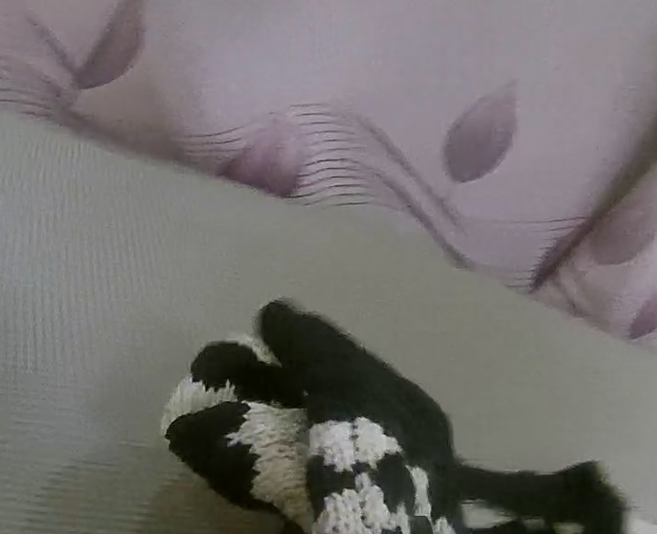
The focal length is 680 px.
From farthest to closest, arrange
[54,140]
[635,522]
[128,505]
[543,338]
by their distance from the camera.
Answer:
[543,338], [54,140], [635,522], [128,505]

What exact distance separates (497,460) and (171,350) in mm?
191

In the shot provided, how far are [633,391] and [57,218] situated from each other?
18.83 inches

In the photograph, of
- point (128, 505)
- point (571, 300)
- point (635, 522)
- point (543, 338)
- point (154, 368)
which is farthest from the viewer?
point (571, 300)

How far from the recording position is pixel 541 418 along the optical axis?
422mm

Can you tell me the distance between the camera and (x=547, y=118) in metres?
0.499

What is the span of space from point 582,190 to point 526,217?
0.181 feet

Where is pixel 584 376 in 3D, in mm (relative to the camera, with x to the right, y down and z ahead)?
(206, 84, 510)

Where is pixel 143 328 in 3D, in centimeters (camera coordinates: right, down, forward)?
(-8.7, 2.7, 31.0)

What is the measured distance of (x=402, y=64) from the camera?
1.480ft

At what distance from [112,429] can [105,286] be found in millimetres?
89

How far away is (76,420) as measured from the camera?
0.808ft

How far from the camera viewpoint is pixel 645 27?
1.502 feet

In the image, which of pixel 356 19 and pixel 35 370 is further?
pixel 356 19

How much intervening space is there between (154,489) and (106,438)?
28 mm

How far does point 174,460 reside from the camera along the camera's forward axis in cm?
25.5

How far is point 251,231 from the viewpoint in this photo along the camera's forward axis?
1.411 ft

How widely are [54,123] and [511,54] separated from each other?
31.8 cm

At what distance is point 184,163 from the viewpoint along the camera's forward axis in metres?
0.454

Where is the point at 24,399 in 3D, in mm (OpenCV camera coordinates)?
(-119, 48, 241)

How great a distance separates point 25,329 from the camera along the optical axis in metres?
0.271

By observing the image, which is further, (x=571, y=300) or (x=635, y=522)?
(x=571, y=300)

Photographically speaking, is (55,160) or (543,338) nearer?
(55,160)
